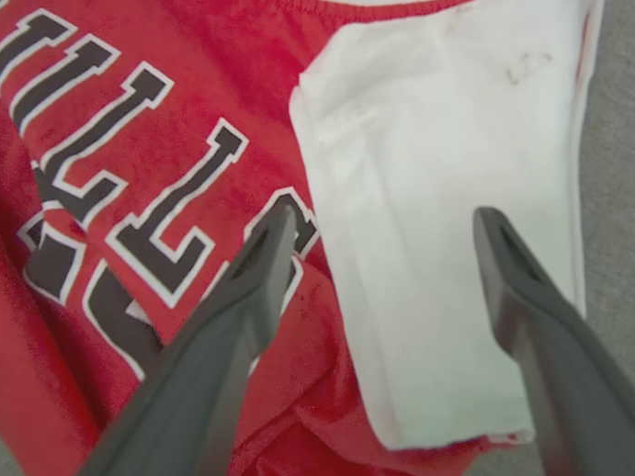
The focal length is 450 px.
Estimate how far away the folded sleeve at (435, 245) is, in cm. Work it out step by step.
Actual size: about 13.6 cm
Opposite edges: (423, 448), (450, 8)
Size in the image = sqrt((450 - 423)^2 + (448 - 8)^2) = 441 px
Distance = focal length * actual size / size in the image = 450 * 13.6 / 441 = 13.9 cm
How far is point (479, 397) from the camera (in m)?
0.12
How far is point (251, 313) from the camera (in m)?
0.08
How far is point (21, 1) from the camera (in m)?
0.14
